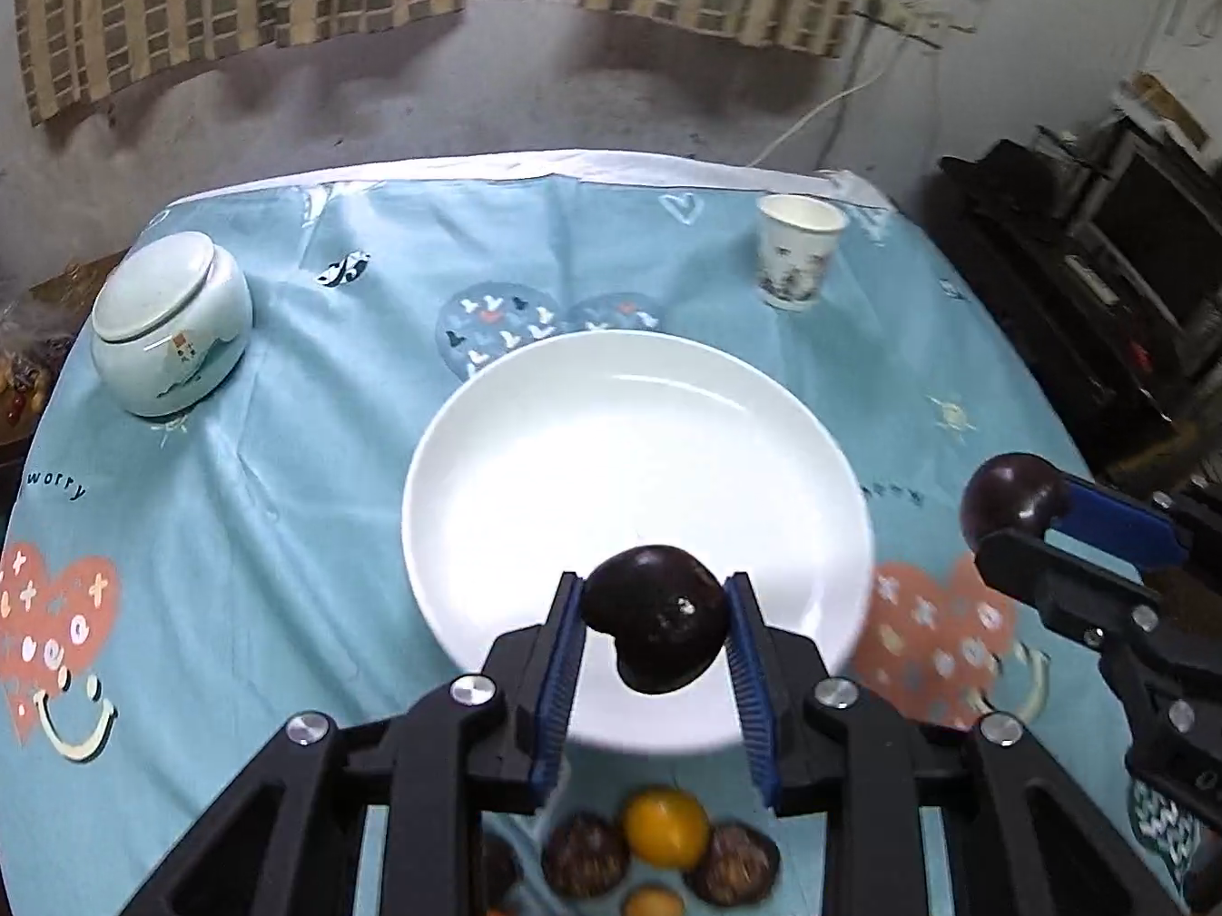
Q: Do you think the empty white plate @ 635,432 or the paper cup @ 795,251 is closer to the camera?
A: empty white plate
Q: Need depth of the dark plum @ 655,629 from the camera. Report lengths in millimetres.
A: 108
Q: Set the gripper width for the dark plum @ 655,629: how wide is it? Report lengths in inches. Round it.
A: 1
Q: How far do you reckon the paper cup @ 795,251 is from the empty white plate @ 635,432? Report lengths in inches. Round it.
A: 8
